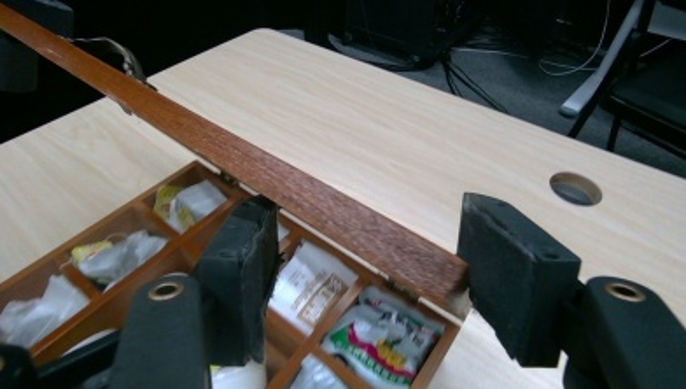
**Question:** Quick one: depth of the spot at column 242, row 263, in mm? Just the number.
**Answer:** 67

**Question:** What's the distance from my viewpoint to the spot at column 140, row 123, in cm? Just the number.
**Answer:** 46

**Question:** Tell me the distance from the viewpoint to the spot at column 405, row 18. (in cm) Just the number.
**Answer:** 168

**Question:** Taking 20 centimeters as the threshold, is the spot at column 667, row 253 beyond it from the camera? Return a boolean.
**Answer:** true

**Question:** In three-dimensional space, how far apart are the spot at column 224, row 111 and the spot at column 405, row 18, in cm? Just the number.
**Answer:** 143

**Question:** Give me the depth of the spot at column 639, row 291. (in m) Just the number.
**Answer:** 0.06

